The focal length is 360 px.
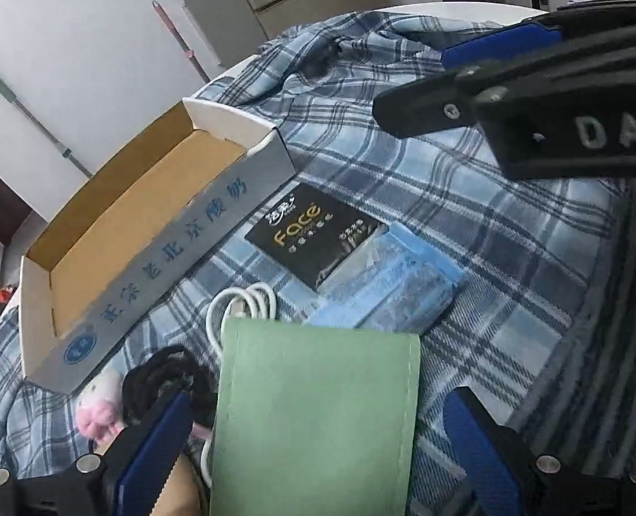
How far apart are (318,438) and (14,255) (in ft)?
12.909

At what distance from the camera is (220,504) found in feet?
0.319

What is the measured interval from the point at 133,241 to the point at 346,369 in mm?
228

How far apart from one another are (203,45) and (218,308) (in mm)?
1458

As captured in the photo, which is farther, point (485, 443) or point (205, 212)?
point (205, 212)

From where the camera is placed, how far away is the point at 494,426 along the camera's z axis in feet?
0.260

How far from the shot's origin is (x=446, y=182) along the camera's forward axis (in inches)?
7.26

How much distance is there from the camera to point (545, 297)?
13.0 cm

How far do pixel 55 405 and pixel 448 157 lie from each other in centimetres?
32.2

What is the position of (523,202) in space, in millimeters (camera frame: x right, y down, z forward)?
(106, -31, 160)

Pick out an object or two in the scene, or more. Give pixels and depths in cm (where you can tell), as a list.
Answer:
- blue plaid shirt (434, 180): 18.9 cm
- black cable (163, 382)
- green cloth pouch (313, 453): 10.5 cm
- empty cardboard tray (127, 225): 28.8 cm
- white cable (244, 307)
- black tissue pack (313, 233): 18.8 cm

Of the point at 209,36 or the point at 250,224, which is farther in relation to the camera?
the point at 209,36

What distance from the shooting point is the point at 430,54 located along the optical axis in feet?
0.828

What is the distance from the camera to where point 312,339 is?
12.1 cm

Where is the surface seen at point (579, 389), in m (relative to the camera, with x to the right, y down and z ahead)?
(0.101, 0.048, 0.103)

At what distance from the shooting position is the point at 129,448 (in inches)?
2.74

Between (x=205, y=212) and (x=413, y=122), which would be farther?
(x=205, y=212)

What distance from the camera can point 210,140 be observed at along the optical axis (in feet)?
1.052
